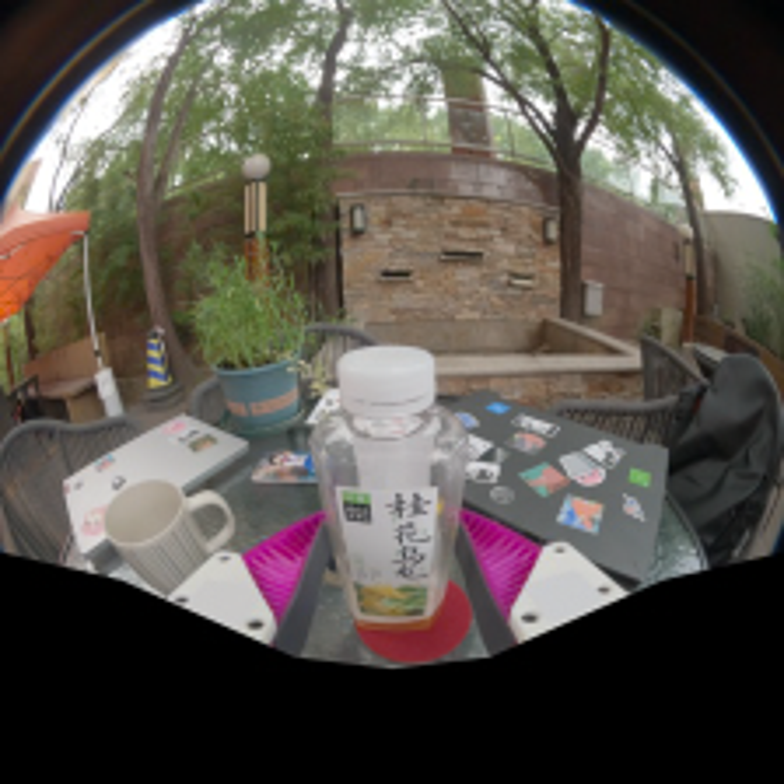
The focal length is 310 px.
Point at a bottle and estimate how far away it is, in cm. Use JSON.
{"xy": [390, 460], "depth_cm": 10.0}
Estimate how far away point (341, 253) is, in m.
2.836
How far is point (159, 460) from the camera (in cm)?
33.3
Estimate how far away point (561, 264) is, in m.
3.003
